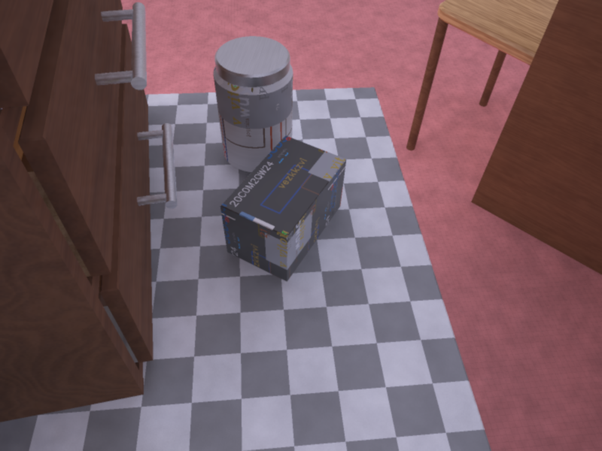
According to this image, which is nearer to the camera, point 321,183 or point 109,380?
point 109,380

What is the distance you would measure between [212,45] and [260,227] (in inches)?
66.22

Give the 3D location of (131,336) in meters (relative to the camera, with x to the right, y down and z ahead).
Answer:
(-0.131, 0.085, 0.373)

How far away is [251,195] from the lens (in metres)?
0.457

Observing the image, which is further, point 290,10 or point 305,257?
point 290,10

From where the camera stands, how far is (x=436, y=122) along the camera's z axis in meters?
1.647

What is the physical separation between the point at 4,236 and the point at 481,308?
1.129m

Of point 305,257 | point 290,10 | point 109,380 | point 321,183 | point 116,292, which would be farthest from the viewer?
point 290,10

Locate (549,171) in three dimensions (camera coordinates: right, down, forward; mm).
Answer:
(607, -131, 1183)

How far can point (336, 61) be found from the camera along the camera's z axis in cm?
187.5

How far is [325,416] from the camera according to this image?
15.70 inches

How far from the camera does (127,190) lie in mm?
407

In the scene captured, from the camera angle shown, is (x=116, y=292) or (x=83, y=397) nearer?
(x=116, y=292)

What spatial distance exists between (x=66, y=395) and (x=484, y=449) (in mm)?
333

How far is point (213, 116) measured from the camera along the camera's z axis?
0.649 metres

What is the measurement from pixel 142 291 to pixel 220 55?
0.833ft

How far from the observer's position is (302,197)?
458 millimetres

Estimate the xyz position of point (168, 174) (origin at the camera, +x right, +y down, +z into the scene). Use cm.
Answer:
(-12.8, -4.9, 46.6)

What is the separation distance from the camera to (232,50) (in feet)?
1.660

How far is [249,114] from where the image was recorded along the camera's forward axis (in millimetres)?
509

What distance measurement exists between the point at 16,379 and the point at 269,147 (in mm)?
330

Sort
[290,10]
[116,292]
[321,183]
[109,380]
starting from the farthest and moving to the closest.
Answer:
[290,10] → [321,183] → [109,380] → [116,292]

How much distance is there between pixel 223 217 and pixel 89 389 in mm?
183
